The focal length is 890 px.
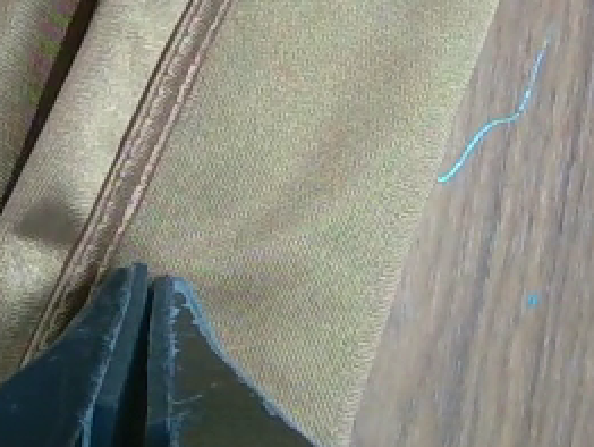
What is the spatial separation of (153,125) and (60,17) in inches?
0.92

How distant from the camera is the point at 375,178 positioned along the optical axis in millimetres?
167

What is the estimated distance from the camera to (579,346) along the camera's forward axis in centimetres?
20.9

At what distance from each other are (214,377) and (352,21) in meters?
0.086

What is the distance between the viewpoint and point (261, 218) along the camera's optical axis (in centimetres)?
15.8

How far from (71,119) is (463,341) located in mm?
99

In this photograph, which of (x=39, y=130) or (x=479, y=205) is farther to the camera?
(x=479, y=205)

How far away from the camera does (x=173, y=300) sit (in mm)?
127

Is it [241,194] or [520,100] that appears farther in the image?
[520,100]

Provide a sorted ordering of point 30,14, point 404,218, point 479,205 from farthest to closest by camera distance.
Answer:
point 479,205
point 404,218
point 30,14

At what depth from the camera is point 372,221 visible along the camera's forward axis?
168mm

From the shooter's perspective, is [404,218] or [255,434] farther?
[404,218]

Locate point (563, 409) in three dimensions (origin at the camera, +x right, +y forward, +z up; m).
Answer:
(0.058, 0.208, -0.041)

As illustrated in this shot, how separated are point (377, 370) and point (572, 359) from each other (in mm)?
52

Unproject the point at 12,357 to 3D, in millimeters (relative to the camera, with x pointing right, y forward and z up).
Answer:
(-45, 136, -21)

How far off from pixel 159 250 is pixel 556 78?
103mm

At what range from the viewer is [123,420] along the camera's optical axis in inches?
3.41

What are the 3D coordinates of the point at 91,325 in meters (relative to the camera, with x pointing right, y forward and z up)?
(-0.027, 0.114, -0.013)

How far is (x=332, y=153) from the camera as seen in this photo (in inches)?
6.41

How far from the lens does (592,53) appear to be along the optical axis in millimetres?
207

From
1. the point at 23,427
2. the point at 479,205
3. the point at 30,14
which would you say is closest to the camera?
the point at 23,427

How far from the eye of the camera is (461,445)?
19.4 centimetres
